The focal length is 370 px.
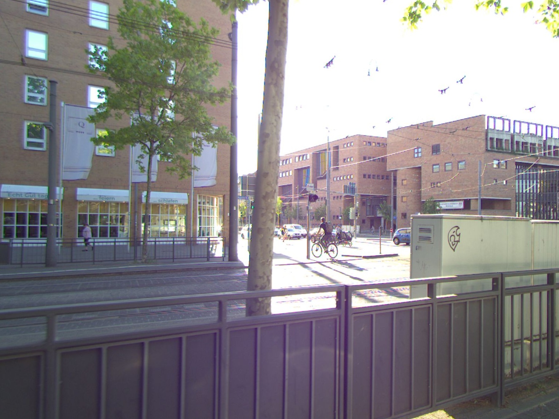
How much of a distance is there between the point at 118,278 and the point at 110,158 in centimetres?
1818

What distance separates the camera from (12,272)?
10.7m

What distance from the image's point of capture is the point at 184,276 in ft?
35.3

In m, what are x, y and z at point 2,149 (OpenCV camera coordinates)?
(-16.66, -3.49, 24.09)

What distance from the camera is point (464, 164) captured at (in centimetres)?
6375

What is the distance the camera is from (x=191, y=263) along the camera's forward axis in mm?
12883

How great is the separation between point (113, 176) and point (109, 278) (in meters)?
17.8

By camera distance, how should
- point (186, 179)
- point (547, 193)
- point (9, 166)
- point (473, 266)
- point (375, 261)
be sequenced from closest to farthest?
point (473, 266), point (375, 261), point (9, 166), point (186, 179), point (547, 193)

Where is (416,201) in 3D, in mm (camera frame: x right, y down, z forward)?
(27746, -1483, 73517)

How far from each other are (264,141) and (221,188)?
27.4 meters

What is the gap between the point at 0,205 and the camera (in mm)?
24209

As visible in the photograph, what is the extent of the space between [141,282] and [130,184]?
61.0 ft

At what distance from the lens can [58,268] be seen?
11662 millimetres

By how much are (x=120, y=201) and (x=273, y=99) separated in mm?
26678

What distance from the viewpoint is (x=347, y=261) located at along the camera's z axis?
47.8 ft

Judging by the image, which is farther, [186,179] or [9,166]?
[186,179]

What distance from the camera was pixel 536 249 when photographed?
3.34m

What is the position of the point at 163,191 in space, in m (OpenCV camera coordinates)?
(-8.30, -1.21, 27.63)

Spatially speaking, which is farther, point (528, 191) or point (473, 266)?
point (528, 191)

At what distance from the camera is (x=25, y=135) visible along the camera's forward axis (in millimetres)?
24723

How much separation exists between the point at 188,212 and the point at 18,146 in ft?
36.4

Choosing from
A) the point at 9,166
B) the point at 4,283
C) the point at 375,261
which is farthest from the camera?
the point at 9,166
